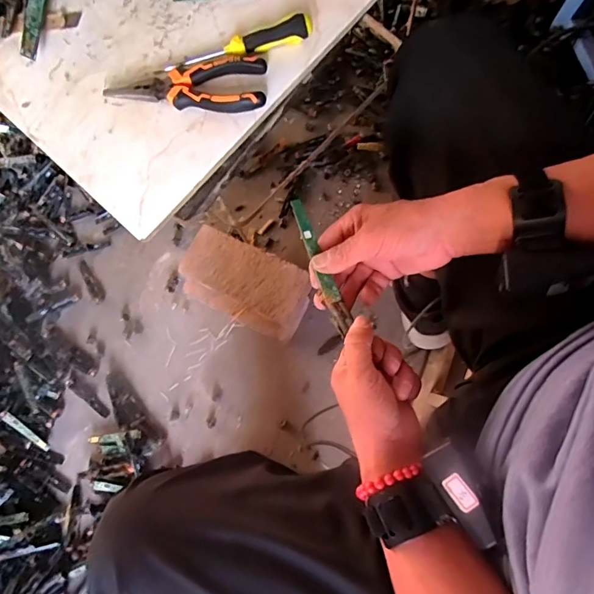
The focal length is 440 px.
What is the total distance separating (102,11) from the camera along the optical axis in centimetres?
45.6

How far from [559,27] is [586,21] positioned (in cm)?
3.7

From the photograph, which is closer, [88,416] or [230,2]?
[230,2]

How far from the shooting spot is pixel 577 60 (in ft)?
2.303

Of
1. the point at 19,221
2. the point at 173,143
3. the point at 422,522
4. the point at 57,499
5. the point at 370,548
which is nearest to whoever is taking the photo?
the point at 422,522

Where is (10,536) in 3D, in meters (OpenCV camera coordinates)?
(-0.475, 0.397, 0.729)

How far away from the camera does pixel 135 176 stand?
416mm

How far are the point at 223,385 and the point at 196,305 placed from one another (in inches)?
6.34

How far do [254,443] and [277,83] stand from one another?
58.8 centimetres

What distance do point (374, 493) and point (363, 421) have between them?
2.00 inches

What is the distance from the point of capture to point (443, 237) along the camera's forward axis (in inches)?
14.28

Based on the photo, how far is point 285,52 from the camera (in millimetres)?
429

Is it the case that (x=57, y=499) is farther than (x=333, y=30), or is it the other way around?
(x=57, y=499)

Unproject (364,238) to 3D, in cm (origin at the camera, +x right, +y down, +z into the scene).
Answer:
(5.7, -4.9, 37.0)

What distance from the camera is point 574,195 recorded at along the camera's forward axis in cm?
32.7

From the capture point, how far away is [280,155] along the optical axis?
875 millimetres

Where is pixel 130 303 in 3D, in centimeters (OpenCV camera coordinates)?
(-32.0, 1.2, 84.3)

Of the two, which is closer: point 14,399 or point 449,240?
point 449,240

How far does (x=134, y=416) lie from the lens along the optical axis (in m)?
0.797

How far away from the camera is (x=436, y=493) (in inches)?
12.17

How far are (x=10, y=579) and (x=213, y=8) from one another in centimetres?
89.9

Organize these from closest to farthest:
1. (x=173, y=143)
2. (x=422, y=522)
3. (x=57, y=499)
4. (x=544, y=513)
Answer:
1. (x=544, y=513)
2. (x=422, y=522)
3. (x=173, y=143)
4. (x=57, y=499)

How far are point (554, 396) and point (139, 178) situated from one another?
38.7cm
